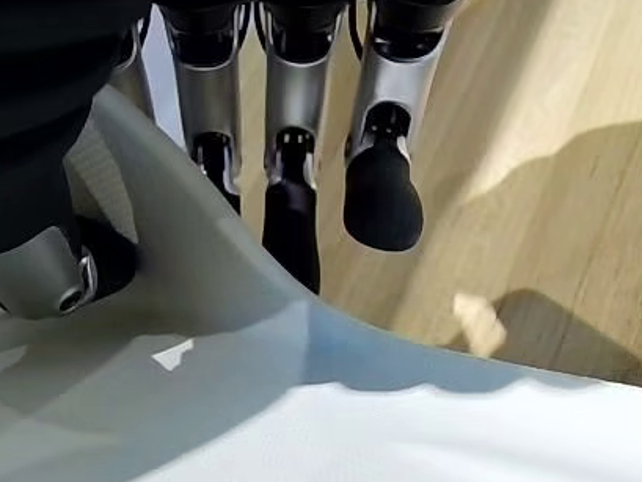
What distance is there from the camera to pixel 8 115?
5.4 centimetres

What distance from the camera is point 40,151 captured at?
61mm

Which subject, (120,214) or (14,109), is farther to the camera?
(120,214)

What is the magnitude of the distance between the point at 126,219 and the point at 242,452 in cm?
6.0

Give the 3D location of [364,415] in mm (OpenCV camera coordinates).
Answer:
(10, 41, 119)

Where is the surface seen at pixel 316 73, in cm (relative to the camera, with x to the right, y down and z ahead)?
(-0.1, -4.4, 13.2)

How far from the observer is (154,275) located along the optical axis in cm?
12.1

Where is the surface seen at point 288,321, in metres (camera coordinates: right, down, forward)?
(-0.009, 0.020, 0.126)

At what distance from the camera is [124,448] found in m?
0.108

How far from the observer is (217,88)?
0.420 ft

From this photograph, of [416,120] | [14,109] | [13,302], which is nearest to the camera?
[14,109]

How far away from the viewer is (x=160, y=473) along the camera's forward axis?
10.3cm

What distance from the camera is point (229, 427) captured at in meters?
0.115

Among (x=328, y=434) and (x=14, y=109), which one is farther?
(x=328, y=434)

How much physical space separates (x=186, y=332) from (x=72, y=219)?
2.18 inches

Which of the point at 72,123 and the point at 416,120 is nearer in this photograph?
the point at 72,123

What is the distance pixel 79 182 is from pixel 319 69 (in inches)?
2.69

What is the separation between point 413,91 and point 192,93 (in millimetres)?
58

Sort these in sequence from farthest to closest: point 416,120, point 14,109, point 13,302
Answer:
1. point 416,120
2. point 13,302
3. point 14,109

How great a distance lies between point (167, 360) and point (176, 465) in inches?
1.19

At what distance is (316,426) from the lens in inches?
4.58

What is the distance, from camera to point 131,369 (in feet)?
0.422

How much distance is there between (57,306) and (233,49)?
7.6 centimetres
